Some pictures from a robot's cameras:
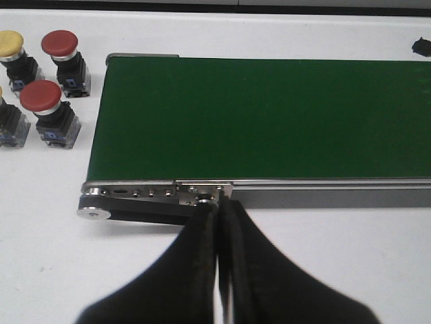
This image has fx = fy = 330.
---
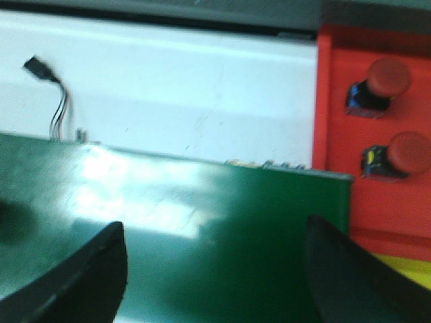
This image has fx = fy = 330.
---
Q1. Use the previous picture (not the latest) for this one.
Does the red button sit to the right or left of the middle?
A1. left

